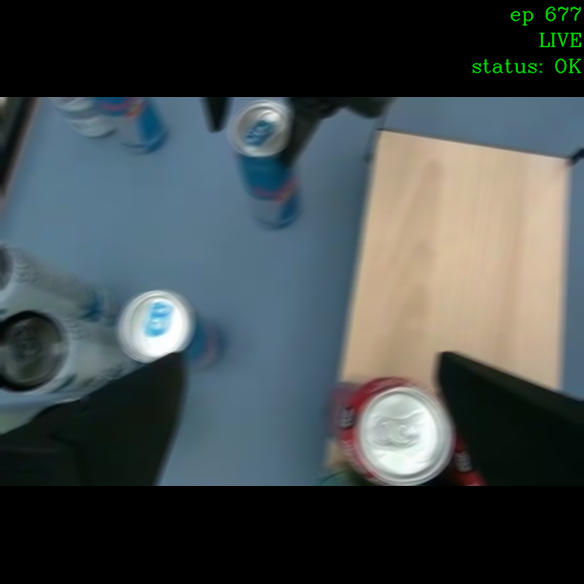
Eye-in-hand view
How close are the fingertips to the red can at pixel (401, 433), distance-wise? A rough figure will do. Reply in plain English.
The red can at pixel (401, 433) is 13 centimetres away.
